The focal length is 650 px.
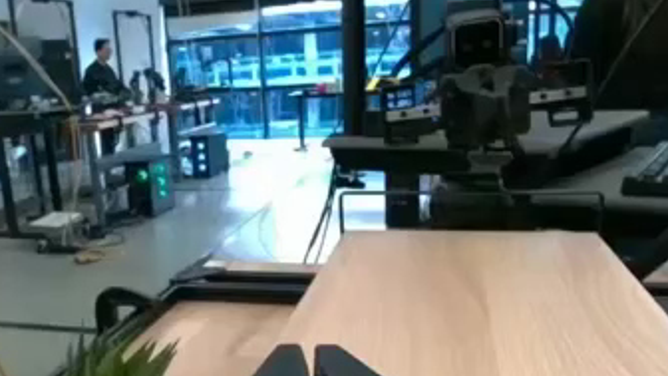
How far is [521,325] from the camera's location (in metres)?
0.345

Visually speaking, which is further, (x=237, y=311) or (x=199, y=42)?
(x=199, y=42)

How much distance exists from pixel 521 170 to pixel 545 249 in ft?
2.183

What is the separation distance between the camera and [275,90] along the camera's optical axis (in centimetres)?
506.8

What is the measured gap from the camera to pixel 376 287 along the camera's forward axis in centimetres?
41.1

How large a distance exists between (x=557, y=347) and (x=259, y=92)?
16.211 feet

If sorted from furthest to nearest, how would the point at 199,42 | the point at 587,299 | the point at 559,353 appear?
the point at 199,42 > the point at 587,299 > the point at 559,353

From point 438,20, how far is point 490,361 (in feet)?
3.356

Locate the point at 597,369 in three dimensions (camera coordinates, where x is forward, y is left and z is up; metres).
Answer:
(0.295, -0.115, -0.080)

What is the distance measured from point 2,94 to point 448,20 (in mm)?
4158

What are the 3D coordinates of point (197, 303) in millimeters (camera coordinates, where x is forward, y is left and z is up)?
(790, 172, -145)

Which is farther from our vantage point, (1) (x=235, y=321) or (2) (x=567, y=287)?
(1) (x=235, y=321)

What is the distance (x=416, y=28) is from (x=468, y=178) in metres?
0.511

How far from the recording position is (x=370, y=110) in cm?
132.8

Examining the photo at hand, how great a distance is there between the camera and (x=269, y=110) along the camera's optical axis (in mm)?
5086

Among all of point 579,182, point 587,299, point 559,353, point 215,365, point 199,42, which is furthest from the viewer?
point 199,42

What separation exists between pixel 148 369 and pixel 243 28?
4926 mm

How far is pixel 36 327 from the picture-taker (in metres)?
2.792

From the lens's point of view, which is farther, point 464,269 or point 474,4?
point 474,4

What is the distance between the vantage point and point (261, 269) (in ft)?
2.855

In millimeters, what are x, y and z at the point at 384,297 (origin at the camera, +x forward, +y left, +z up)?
(390, -29, -66)

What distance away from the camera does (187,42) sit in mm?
5081

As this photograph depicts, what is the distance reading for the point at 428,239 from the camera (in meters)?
0.497
